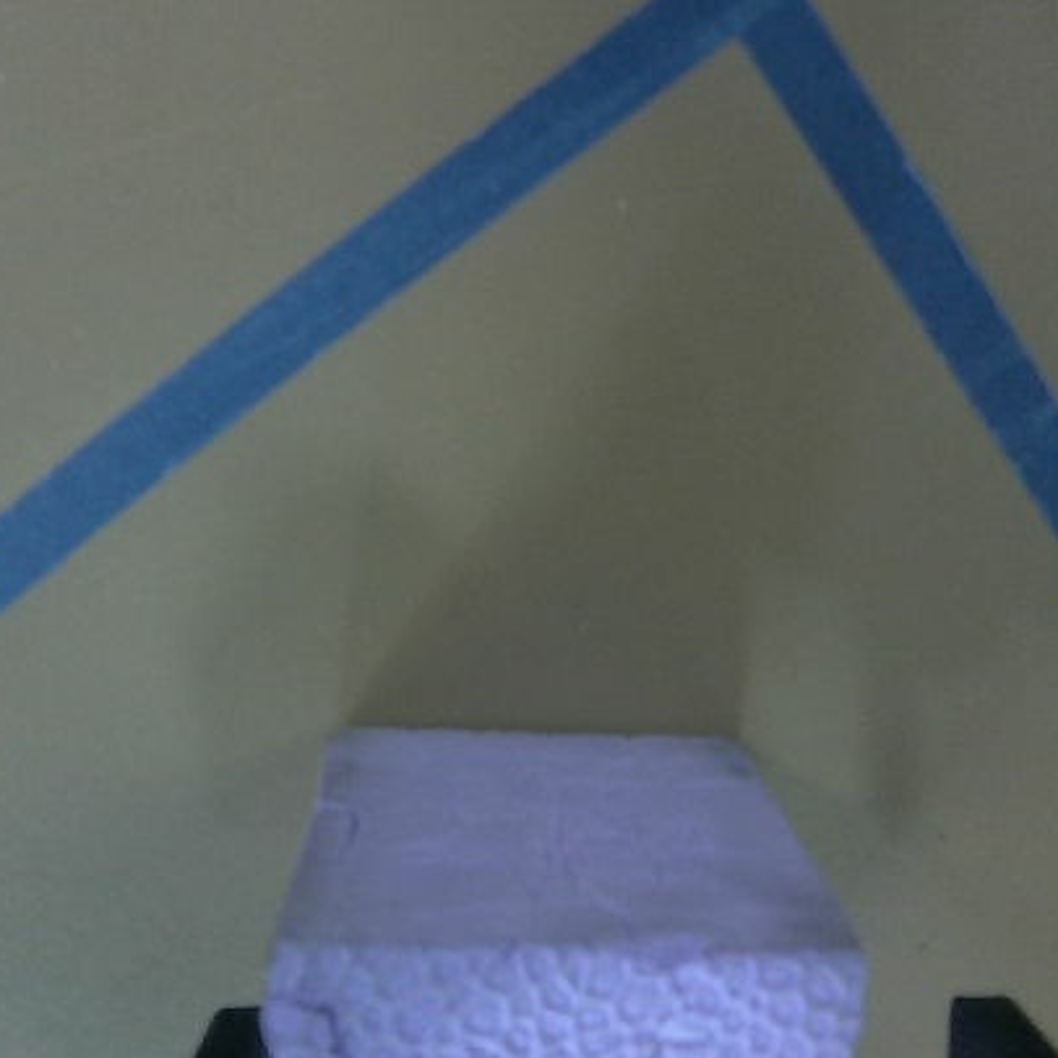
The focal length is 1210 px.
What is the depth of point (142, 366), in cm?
16.1
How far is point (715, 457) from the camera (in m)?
0.168
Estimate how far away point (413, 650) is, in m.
0.173
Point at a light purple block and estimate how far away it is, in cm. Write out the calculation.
Pixel: (566, 981)
Endpoints: (272, 979), (863, 979)
Size in pixels = 863 - 272 = 591 px
Physical size ≈ 5.8 cm
Depth = focal length × physical size / size in pixels = 1210 × 5.8 / 591 = 11.9 cm
